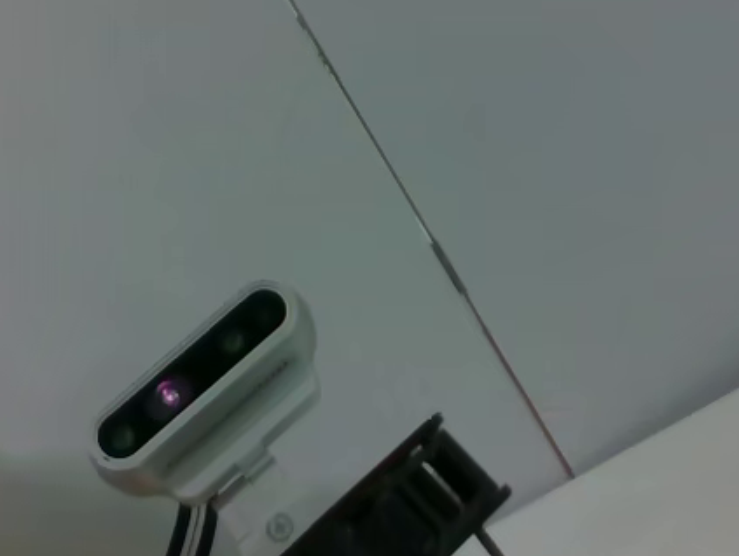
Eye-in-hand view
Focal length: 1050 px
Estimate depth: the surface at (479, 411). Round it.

76 centimetres

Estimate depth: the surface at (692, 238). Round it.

75 centimetres

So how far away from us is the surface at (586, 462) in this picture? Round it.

78 centimetres

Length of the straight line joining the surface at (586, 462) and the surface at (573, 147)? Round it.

23 centimetres

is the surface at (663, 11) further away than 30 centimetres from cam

yes

